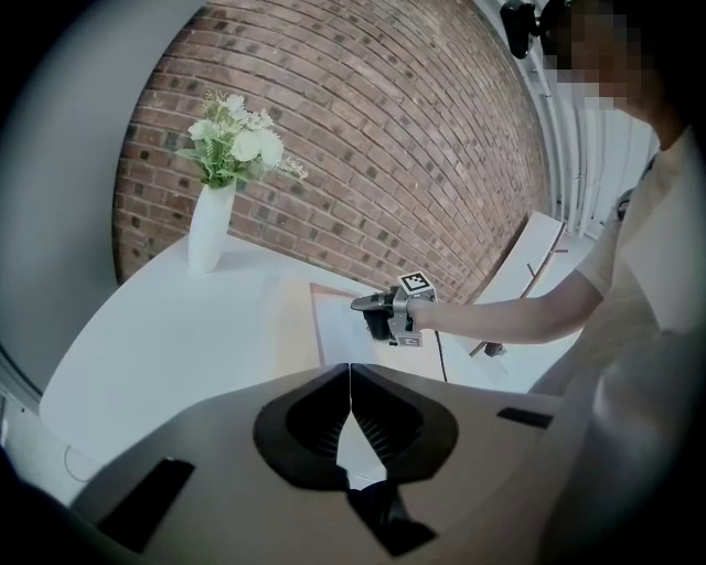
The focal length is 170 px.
[request] How far back from the lens is the surface at (x=306, y=324) (inches)? A rough figure will do.
[reply] 10
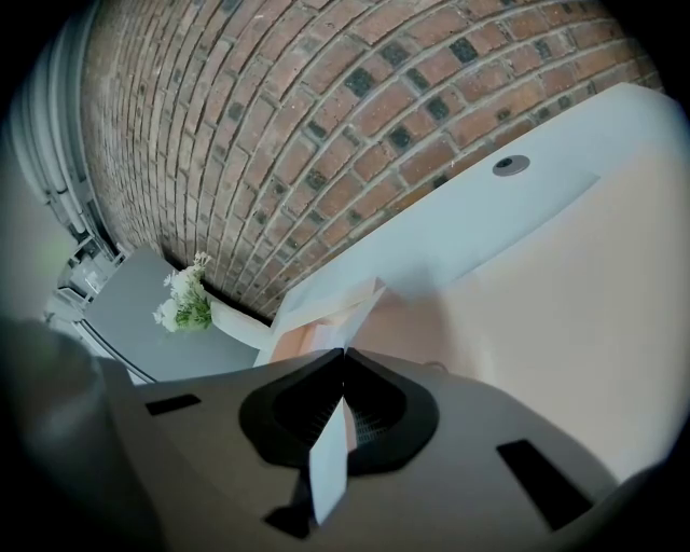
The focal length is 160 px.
[request] How far back from the lens is the surface at (x=268, y=171) (inches)? A rough figure will do.
[reply] 12
